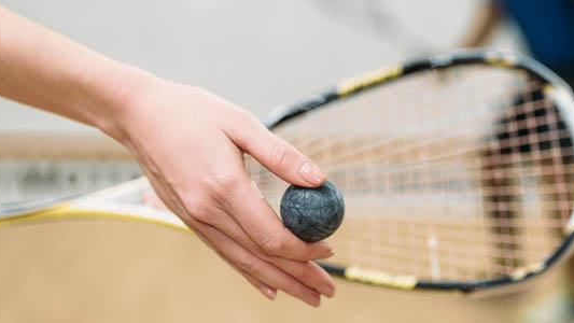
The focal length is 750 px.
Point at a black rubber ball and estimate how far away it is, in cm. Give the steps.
Location: (312, 211)
Endpoints: (280, 213), (343, 209)
Apparent span = sqrt((343 - 280)^2 + (213 - 209)^2) = 63 px
Real span ≈ 4.0 cm
Depth = focal length * real span / apparent span = 750 * 4.0 / 63 = 47.6 cm
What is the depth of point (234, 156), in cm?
44.7
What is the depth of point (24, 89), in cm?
47.5
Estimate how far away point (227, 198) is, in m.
0.447
